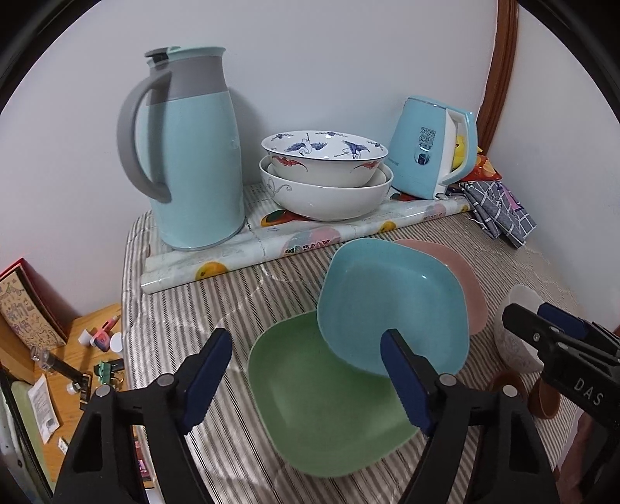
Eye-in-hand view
The estimated depth of the spot at pixel <404, 273> from the camera is 9.4 inches.
As far as I can tell, the larger white bowl at pixel <328, 198> is 10.5 inches from the camera.
The distance separating the larger white bowl at pixel <328, 198> and the green plate at pixel <321, 403> is roughly 8.5 inches.
Of the blue plate at pixel <391, 302> and the green plate at pixel <321, 403>, the lower depth value goes to the green plate.
From the lens, the spot at pixel <400, 349> is about 3.6 inches away.
Of the pale blue thermos jug at pixel <190, 155> and the rolled fruit-print mat at pixel <271, 239>, the lower depth value goes to the pale blue thermos jug.
